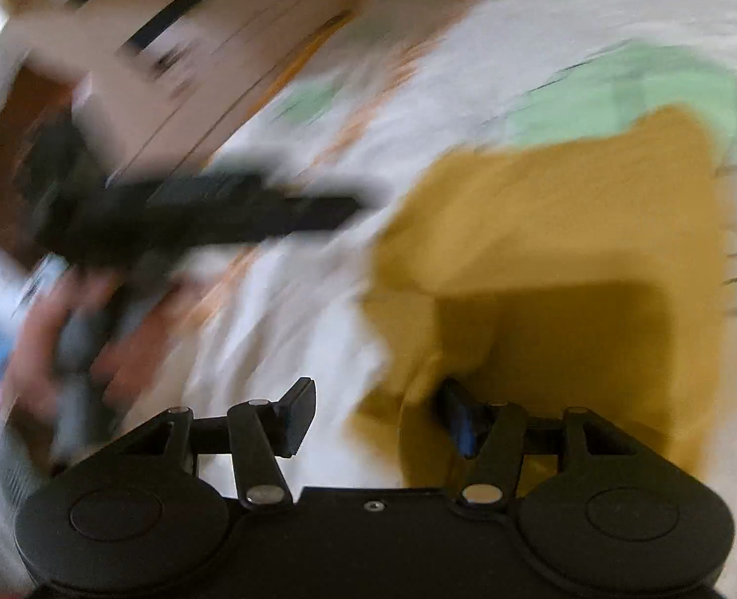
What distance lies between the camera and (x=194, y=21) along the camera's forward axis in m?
0.74

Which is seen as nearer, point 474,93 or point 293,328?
point 293,328

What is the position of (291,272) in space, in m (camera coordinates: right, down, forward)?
(-0.081, -0.029, 0.382)

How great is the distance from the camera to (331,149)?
21.47 inches

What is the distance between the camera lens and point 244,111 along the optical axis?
88.7 cm

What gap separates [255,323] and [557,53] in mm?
459

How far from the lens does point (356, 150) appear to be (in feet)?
1.54

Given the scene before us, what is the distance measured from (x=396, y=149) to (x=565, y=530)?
41.0 centimetres

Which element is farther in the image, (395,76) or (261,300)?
(395,76)

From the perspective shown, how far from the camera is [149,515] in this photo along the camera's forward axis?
4.5 centimetres

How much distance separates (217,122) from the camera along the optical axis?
86.1 cm

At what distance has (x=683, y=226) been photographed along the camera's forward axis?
11.7 centimetres

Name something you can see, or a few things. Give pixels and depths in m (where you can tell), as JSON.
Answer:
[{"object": "garment", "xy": [569, 225]}, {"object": "sheet", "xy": [283, 324], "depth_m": 0.335}]

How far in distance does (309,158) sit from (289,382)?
17.58 inches

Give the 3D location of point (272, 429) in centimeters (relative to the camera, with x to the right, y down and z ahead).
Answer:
(-2.9, 3.9, 10.3)

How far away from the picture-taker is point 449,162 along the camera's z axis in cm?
25.8

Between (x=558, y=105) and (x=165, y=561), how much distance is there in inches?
14.29

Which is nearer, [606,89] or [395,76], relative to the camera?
[606,89]
